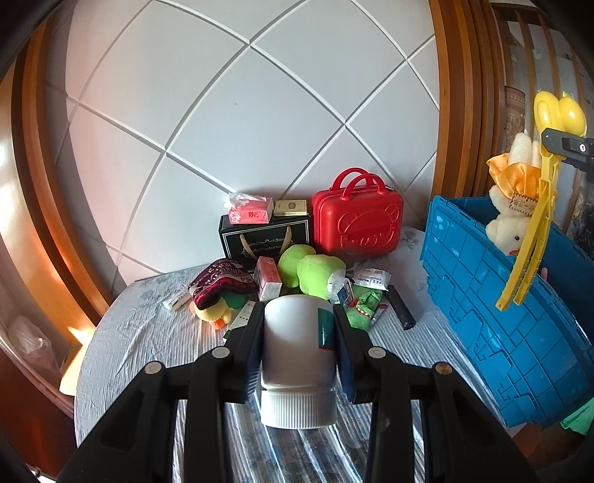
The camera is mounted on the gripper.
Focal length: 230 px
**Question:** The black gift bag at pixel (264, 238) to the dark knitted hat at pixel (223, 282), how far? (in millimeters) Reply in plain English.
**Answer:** Going straight from the black gift bag at pixel (264, 238) to the dark knitted hat at pixel (223, 282) covers 213 mm.

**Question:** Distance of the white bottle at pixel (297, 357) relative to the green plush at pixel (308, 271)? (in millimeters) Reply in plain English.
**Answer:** distance from the green plush at pixel (308, 271) to the white bottle at pixel (297, 357) is roughly 522 mm

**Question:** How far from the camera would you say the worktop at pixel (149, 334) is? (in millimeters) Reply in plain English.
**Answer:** Relative to the camera, the worktop at pixel (149, 334) sits at a depth of 549 mm.

